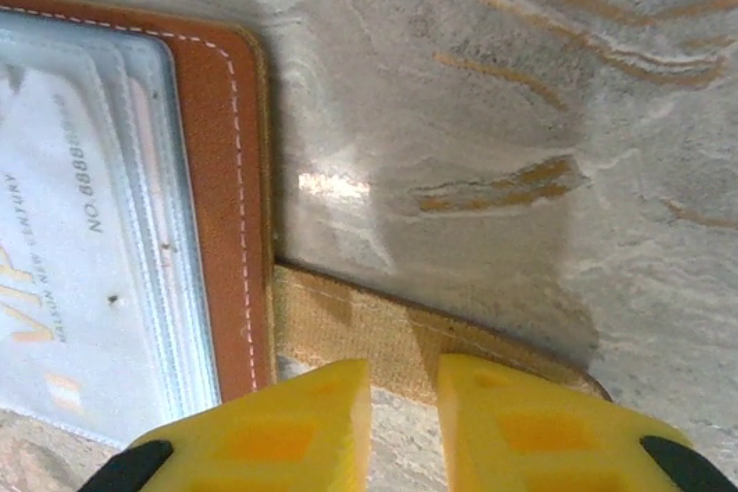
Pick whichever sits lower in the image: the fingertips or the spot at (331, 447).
The spot at (331, 447)

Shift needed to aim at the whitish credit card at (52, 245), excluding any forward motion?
Left 6.3 centimetres and up 2.0 centimetres

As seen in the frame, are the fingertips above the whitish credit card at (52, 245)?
No

